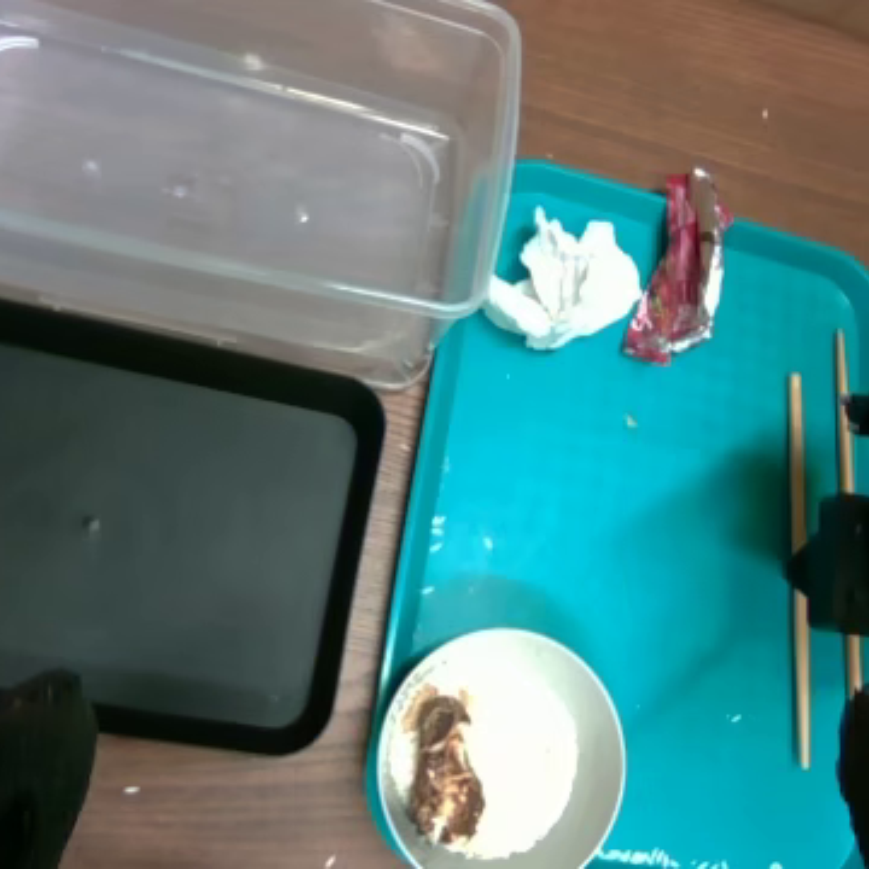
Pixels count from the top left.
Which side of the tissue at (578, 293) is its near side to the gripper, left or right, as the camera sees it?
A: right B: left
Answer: B
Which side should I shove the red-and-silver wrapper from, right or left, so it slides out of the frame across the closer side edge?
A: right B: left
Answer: B
